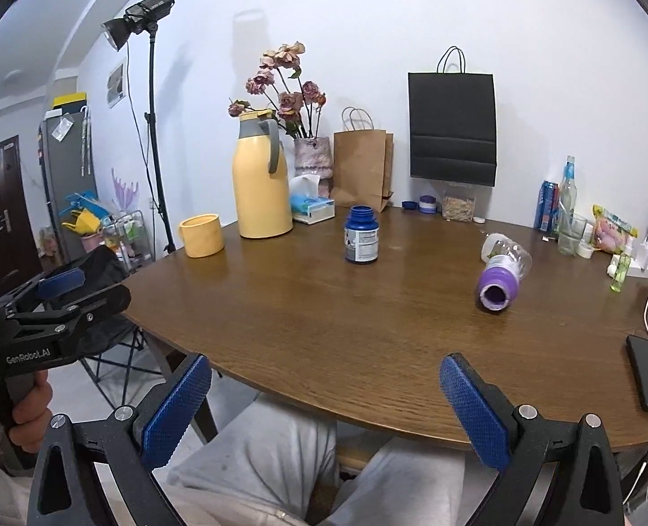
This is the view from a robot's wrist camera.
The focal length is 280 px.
more remote of the point at (524, 258) and the point at (133, 364) - The point at (133, 364).
the point at (438, 339) z-depth - 30.7 centimetres.
camera-to-point at (213, 262) distance - 54.7 centimetres.
camera-to-point at (171, 65) distance - 105.3 centimetres.
